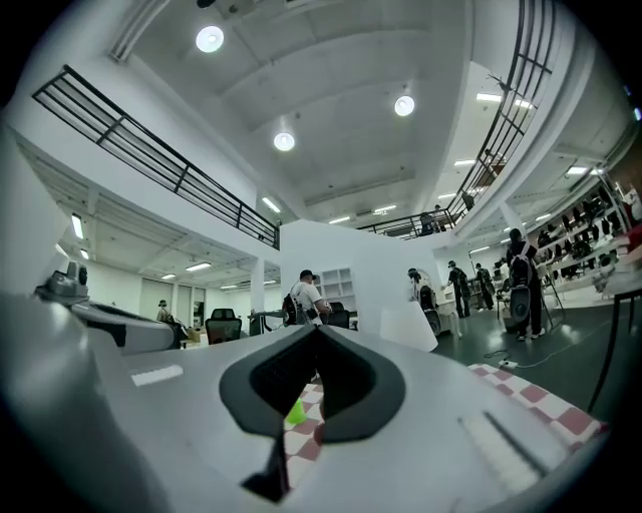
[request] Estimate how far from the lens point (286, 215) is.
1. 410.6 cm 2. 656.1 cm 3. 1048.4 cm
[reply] 2
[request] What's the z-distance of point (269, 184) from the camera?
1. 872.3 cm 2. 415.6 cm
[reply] 2
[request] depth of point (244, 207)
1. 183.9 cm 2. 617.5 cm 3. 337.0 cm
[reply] 3
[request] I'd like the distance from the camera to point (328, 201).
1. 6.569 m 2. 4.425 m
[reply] 1
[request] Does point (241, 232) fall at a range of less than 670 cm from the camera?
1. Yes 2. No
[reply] 1
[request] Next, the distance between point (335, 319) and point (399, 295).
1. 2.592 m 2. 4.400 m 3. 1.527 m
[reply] 3
